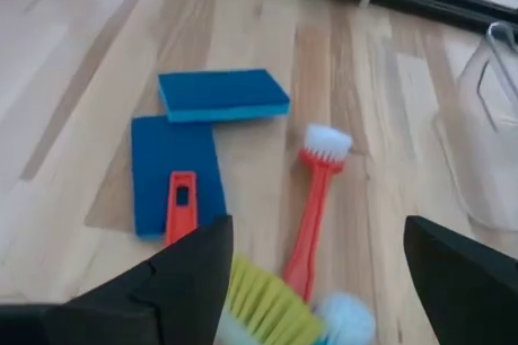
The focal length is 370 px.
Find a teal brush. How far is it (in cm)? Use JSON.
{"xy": [343, 311], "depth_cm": 22.3}
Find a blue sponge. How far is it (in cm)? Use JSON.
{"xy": [240, 94], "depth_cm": 32.5}
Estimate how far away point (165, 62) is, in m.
0.361
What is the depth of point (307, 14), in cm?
47.3
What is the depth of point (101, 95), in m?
0.319
